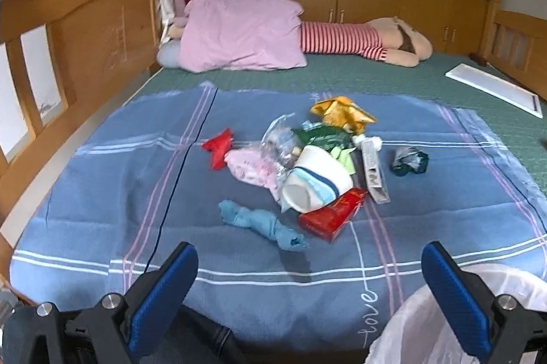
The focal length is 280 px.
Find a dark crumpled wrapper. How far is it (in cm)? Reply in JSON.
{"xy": [410, 161], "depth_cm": 48.2}
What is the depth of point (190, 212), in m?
0.394
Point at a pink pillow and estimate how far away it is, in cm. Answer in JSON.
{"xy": [242, 35], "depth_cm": 93.8}
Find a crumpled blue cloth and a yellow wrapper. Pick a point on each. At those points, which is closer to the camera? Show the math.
Crumpled blue cloth: pixel (262, 225), depth ≈ 35.8 cm
Yellow wrapper: pixel (340, 111), depth ≈ 50.3 cm
Comparison: 35.8 < 50.3
Answer: crumpled blue cloth
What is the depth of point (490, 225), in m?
0.394
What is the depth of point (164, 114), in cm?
63.5
